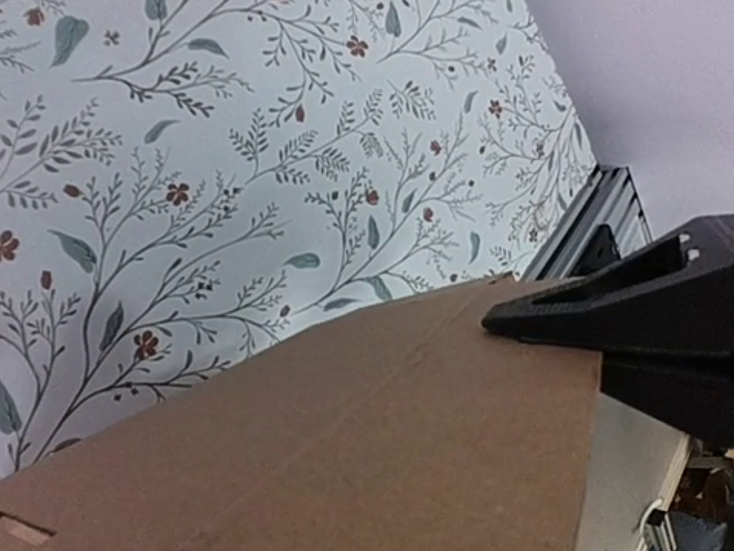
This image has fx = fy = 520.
<question>Depth of the spot at 696,491 minus depth of the spot at 357,43 (cm)? No need to be exact. Spell it out.</question>
<answer>One hundred eighty-seven centimetres</answer>
<question>Depth of the spot at 467,43 minus depth of the spot at 196,504 (cm)? No need to be exact. Spell it out.</question>
<answer>Thirty-five centimetres</answer>
<question>Compute the depth of the spot at 237,339 in camera coordinates. Report lengths in cm. No need to be exact. Spell it out.</question>
<answer>Thirty-one centimetres</answer>
<question>What's the depth of the spot at 331,85 in this frame (cm)? No need to be exact. Spell it out.</question>
<answer>Thirty-six centimetres</answer>
